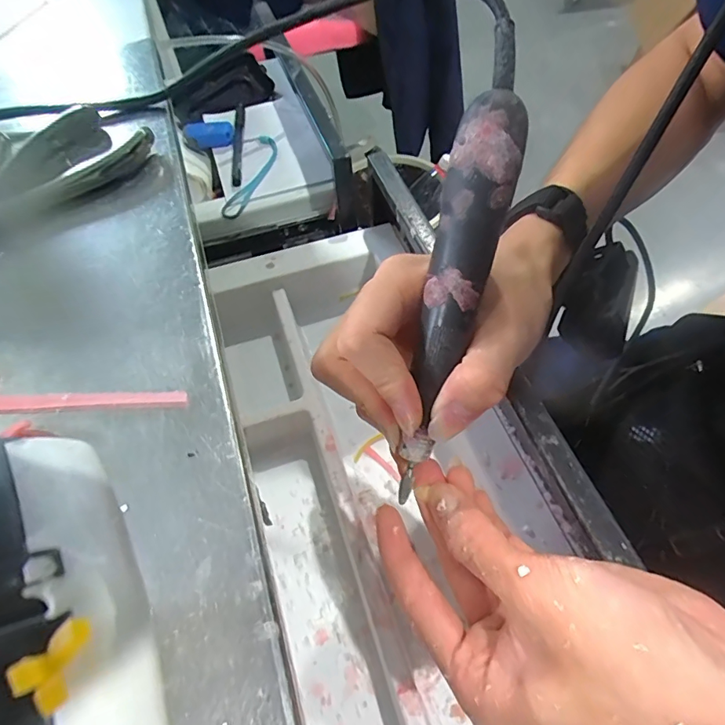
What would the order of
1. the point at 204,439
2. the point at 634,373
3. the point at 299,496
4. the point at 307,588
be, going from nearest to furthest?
the point at 204,439, the point at 307,588, the point at 299,496, the point at 634,373

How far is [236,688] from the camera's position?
0.11 metres

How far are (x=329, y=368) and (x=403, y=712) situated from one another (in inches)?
6.63

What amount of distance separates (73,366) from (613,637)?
0.651 ft

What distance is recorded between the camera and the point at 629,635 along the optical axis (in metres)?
0.14

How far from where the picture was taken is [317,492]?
31.3 cm

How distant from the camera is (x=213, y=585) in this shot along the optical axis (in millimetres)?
125

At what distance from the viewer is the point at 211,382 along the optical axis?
0.519ft

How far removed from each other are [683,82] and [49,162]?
0.28 meters

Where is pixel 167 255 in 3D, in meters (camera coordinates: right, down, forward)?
(-0.080, -0.044, 0.193)

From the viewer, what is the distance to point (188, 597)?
123mm

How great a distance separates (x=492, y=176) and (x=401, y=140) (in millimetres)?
1068

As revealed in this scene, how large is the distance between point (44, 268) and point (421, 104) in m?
1.11

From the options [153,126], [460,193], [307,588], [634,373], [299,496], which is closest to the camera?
[460,193]

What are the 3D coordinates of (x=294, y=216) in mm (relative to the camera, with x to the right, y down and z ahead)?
(-62, -134, 433)

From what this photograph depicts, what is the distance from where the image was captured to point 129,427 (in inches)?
5.86

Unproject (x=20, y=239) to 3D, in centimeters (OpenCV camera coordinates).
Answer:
(-14.6, -5.2, 20.0)

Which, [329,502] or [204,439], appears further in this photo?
[329,502]

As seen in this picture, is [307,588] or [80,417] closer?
[80,417]

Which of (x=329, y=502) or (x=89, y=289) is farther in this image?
(x=329, y=502)

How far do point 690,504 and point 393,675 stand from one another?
202 mm

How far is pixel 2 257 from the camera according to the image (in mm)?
196

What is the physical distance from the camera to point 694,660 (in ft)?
0.46
